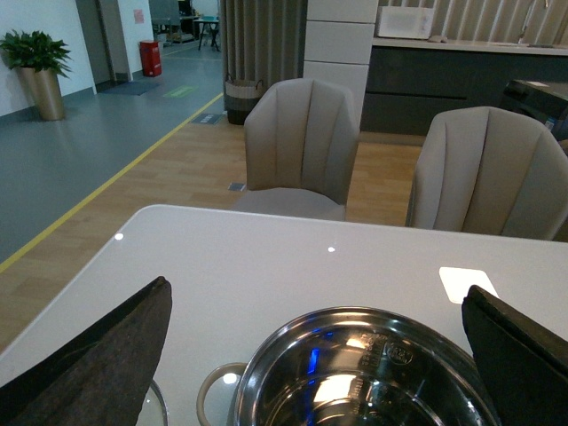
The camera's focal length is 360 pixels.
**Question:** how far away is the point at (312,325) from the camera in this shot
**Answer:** 36.7cm

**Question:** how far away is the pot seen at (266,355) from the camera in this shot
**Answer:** 33.8cm

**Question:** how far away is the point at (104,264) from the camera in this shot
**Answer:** 66.7cm

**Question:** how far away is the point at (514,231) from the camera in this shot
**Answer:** 114.6cm

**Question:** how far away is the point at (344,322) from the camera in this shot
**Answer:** 37.1cm

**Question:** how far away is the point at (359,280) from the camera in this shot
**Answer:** 64.3cm

